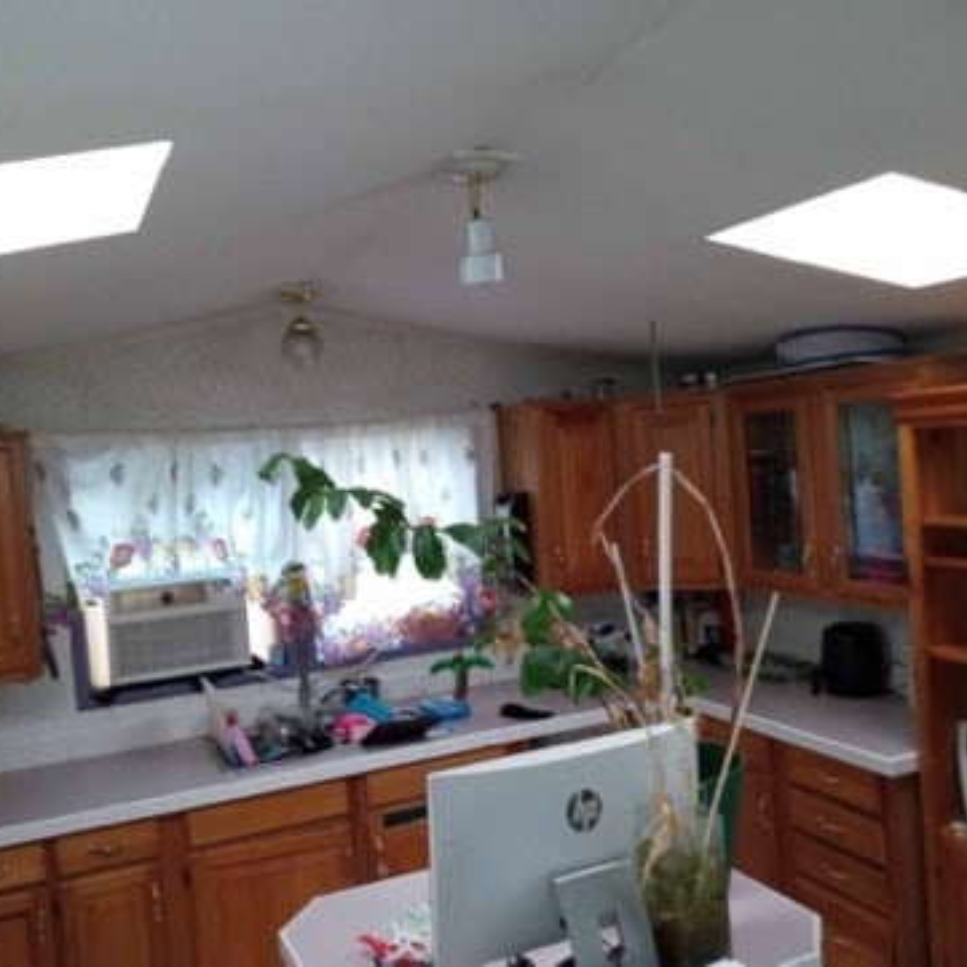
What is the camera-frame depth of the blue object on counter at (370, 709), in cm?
323.8
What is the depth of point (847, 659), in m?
3.156
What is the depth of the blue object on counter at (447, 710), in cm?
327.7
